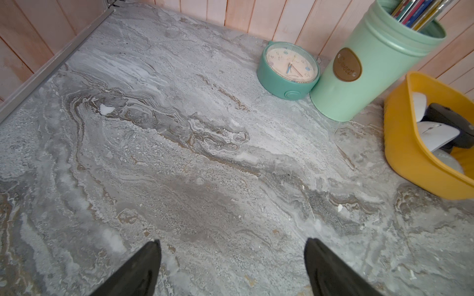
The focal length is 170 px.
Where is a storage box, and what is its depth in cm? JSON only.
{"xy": [410, 158], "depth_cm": 27.0}
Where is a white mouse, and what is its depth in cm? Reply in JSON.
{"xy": [418, 97], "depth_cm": 33.5}
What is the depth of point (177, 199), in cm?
21.4
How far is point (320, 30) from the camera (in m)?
0.417
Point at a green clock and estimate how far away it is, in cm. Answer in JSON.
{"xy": [288, 74], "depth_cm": 31.8}
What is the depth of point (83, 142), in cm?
22.4
